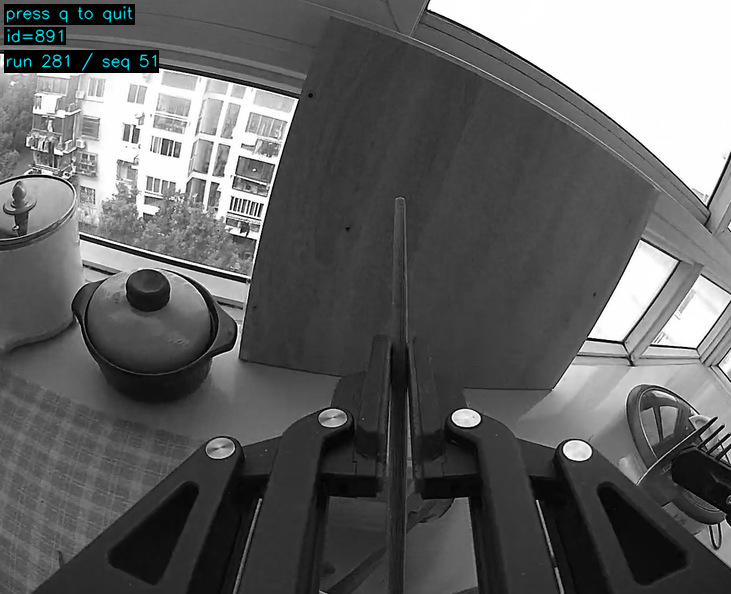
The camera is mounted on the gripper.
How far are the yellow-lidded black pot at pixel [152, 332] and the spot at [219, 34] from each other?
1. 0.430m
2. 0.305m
2
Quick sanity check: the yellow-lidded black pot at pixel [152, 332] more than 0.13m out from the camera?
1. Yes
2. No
1
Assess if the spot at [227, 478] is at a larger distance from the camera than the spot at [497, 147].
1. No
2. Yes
1
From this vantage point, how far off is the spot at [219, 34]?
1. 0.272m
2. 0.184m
1
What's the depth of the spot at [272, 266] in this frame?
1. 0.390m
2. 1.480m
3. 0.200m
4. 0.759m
1
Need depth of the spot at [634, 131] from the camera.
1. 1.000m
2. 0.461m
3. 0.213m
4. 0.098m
2
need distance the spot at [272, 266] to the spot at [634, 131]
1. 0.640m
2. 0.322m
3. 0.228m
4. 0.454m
1
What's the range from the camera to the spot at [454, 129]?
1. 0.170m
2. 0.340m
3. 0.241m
2
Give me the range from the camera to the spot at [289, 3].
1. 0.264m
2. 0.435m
1
